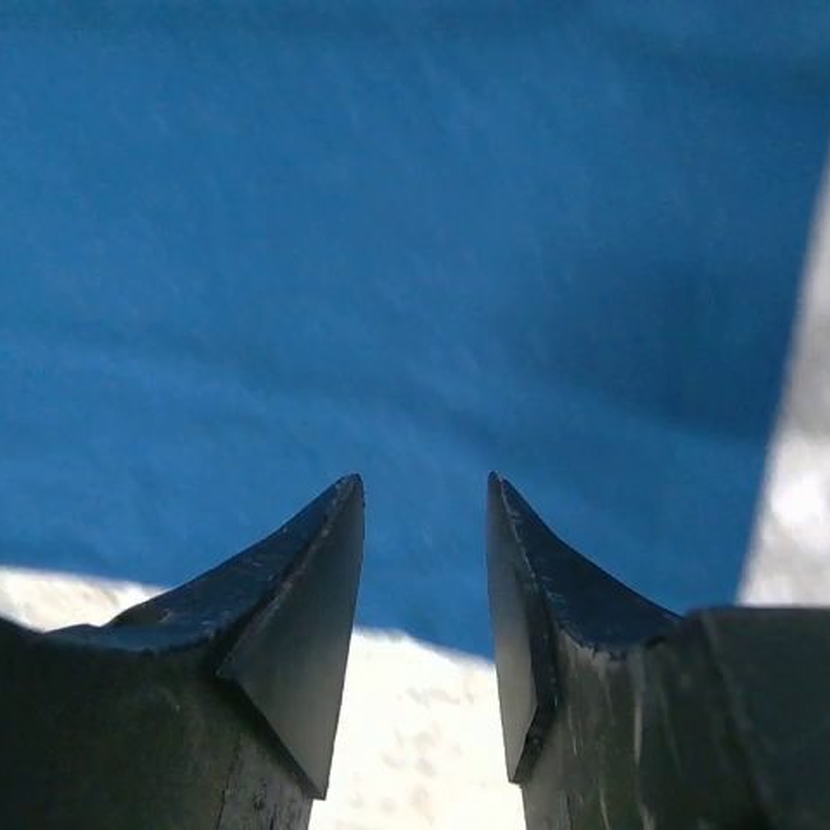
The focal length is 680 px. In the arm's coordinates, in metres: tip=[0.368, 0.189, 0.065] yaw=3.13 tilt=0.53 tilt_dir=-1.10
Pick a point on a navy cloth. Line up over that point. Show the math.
Navy cloth: at (253, 251)
Where the gripper would land: (475, 408)
Error right in the image: about -0.063 m
Error up in the image: about 0.042 m
Image right, in the arm's axes = (cos(yaw), sin(yaw)) = (cos(3.13), sin(3.13)) = (-1.000, 0.012)
Image up, in the arm's axes = (-sin(yaw), cos(yaw)) = (-0.012, -1.000)
Move = error right * image right + error up * image up = -0.063 * (-1.000, 0.012) + 0.042 * (-0.012, -1.000) = (0.062, -0.043) m
Target = tip + move = (0.368, 0.189) + (0.062, -0.043) = (0.430, 0.146) m
Length of the move = sqrt(0.062^2 + (-0.043)^2) = 0.075 m
Lined up before moving (within 0.02 m)? 0.075 >= 0.02, so no
